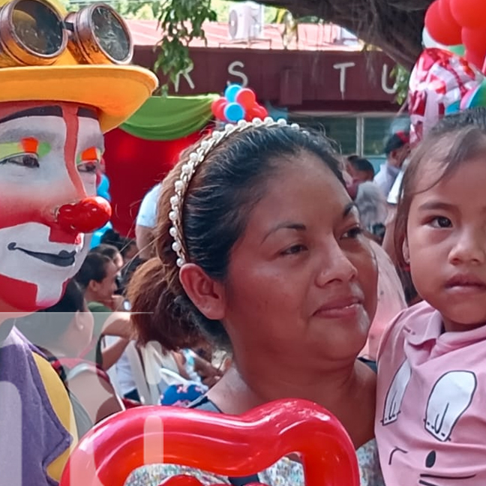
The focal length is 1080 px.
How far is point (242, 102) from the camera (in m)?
5.188
